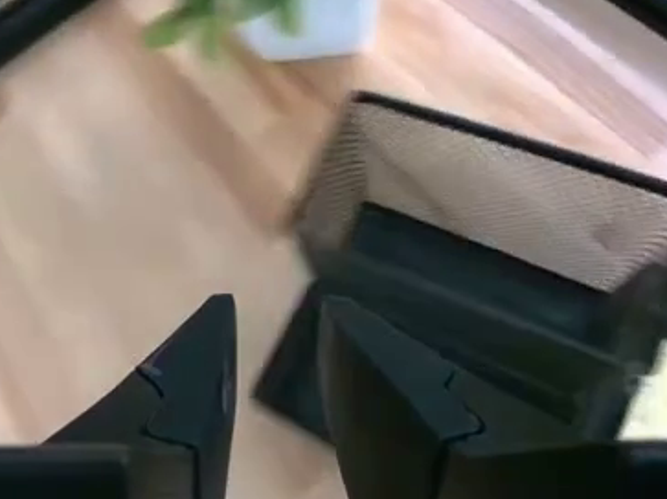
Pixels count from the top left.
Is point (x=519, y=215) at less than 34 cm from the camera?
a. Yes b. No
a

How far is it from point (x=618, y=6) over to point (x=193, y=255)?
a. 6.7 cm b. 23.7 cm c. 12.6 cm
b

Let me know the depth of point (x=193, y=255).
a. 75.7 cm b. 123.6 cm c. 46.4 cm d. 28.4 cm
d

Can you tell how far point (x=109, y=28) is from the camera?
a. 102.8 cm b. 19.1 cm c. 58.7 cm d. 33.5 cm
d

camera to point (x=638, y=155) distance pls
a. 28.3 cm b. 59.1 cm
a

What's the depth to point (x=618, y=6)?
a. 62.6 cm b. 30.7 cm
b

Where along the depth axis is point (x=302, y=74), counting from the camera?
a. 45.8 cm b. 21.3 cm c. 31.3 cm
c

